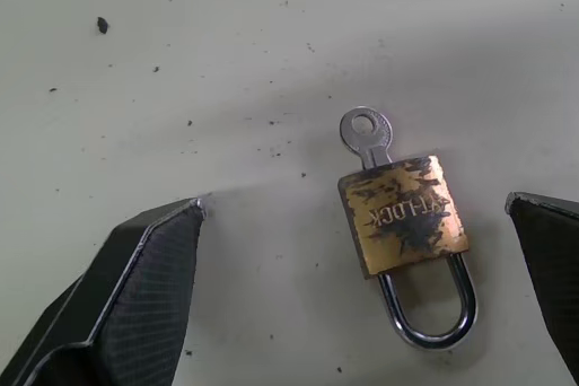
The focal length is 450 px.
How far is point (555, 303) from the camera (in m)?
0.082
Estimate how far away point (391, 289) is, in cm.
9.9
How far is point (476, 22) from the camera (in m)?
0.125
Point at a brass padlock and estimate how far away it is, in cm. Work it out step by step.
Pixel: (400, 209)
Edges: (365, 107), (446, 348)
Apparent size = √((446 − 365)² + (348 − 107)²) = 254 px
Actual size ≈ 6.1 cm
Distance = focal length × actual size / apparent size = 450 × 6.1 / 254 = 10.8 cm
